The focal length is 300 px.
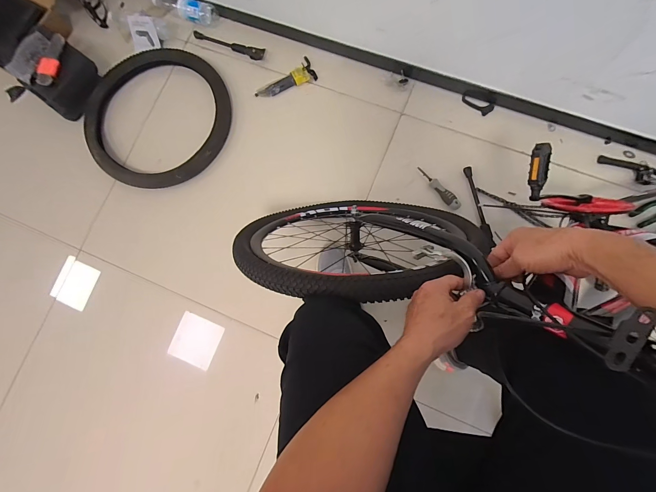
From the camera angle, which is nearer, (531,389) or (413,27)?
(531,389)

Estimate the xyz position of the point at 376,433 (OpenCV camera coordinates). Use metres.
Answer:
(0.047, 0.181, 0.291)

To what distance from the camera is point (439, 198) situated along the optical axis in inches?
35.01

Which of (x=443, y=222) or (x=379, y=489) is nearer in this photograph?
(x=379, y=489)

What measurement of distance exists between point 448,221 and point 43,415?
5.501 ft

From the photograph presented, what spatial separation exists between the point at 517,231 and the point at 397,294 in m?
0.189

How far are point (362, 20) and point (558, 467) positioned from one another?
1080 millimetres

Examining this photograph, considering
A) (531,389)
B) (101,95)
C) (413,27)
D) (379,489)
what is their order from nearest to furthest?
(379,489) → (531,389) → (413,27) → (101,95)

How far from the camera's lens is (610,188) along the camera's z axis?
86.8 cm

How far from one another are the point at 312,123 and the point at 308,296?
726 millimetres

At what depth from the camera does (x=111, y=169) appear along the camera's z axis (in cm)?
96.6

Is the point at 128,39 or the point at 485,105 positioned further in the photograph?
the point at 128,39

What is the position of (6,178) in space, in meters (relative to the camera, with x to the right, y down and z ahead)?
(-1.184, -0.247, 1.109)

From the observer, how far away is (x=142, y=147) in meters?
0.986

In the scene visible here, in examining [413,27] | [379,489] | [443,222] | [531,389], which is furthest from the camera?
[413,27]

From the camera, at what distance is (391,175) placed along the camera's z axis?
94.9 cm

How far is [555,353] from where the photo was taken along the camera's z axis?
1.341 ft

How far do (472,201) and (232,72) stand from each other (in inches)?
33.96

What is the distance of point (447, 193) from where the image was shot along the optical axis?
34.63 inches

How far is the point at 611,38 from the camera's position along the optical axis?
0.649 m

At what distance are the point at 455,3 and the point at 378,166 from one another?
17.68 inches

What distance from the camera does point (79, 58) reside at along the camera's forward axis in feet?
3.042

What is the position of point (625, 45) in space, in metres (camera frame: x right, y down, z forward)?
(0.638, -0.431, 0.646)
